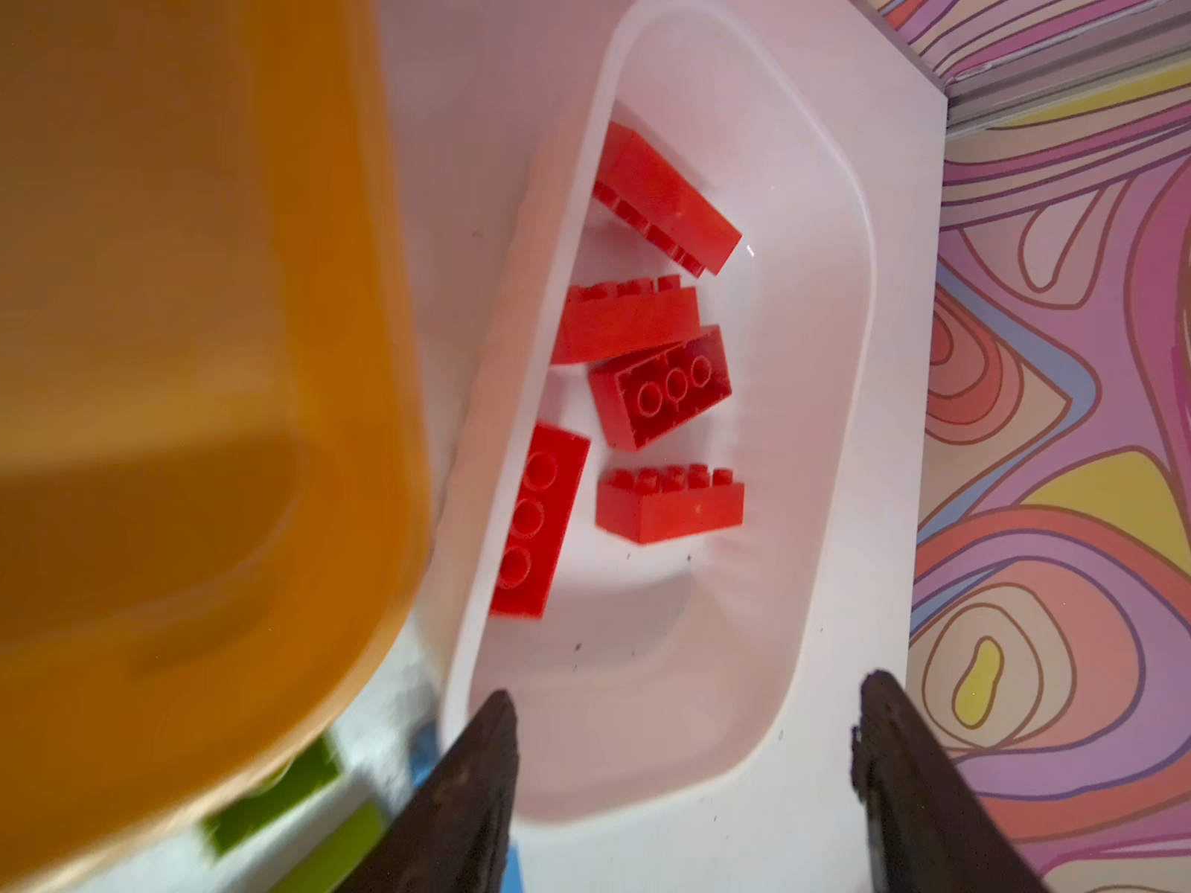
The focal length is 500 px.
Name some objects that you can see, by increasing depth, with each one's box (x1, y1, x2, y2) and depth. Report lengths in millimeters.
- green toy brick: [202, 736, 341, 857]; 141 mm
- green toy brick: [272, 802, 387, 893]; 159 mm
- red toy brick: [551, 275, 700, 365]; 177 mm
- red toy brick: [491, 423, 590, 619]; 179 mm
- red toy brick: [593, 122, 741, 276]; 180 mm
- red toy brick: [596, 464, 745, 544]; 198 mm
- red toy brick: [589, 325, 732, 452]; 210 mm
- white plastic bin: [421, 0, 885, 827]; 245 mm

